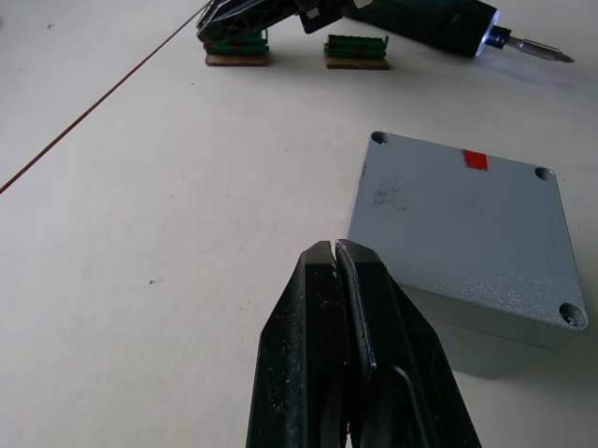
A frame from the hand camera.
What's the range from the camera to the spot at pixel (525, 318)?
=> ~106 mm
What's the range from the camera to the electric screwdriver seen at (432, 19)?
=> ~293 mm
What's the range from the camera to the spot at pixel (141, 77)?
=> ~260 mm
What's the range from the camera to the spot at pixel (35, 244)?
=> ~175 mm
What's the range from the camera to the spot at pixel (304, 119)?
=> ~243 mm
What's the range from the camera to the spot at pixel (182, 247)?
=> ~180 mm
